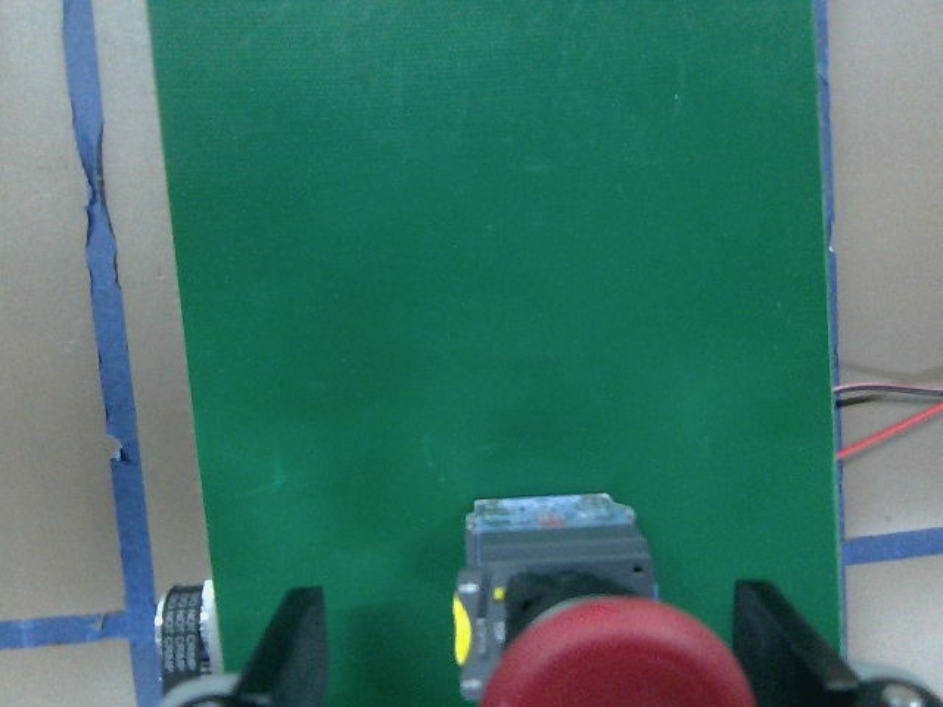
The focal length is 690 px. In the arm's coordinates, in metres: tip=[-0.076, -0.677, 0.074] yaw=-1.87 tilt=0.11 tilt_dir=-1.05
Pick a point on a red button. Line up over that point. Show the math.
Red button: pixel (618, 667)
Where the gripper would land: (524, 600)
Error right in the picture ≈ 0.008 m
Error up in the picture ≈ 0.008 m (measured parallel to the ground, though from here the point appears below the landing spot)
Picture right, in the arm's axes = (cos(yaw), sin(yaw)) = (cos(-1.87), sin(-1.87)) = (-0.295, -0.956)
Picture up, in the arm's axes = (-sin(yaw), cos(yaw)) = (0.956, -0.295)
Move = error right · picture right + error up · picture up = 0.008 · (-0.295, -0.956) + 0.008 · (0.956, -0.295) = (0.005, -0.010) m
Goal = tip + move = (-0.076, -0.677) + (0.005, -0.010) = (-0.071, -0.687) m
Length of the move = √(0.005² + (-0.010)²) = 0.011 m
Lined up to begin with (within 0.02 m)? 0.011 < 0.02, so yes
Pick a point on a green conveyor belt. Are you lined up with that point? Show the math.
Green conveyor belt: pixel (486, 295)
Where the gripper would land: (524, 600)
Error right in the picture ≈ -0.007 m
Error up in the picture ≈ 0.071 m
Picture right, in the arm's axes = (cos(yaw), sin(yaw)) = (cos(-1.87), sin(-1.87)) = (-0.295, -0.956)
Picture up, in the arm's axes = (-sin(yaw), cos(yaw)) = (0.956, -0.295)
Move = error right · picture right + error up · picture up = -0.007 · (-0.295, -0.956) + 0.071 · (0.956, -0.295) = (0.070, -0.014) m
Goal = tip + move = (-0.076, -0.677) + (0.070, -0.014) = (-0.006, -0.691) m
Length of the move = √(0.070² + (-0.014)²) = 0.071 m
Lined up (within 0.02 m)? 0.071 ≥ 0.02, so no
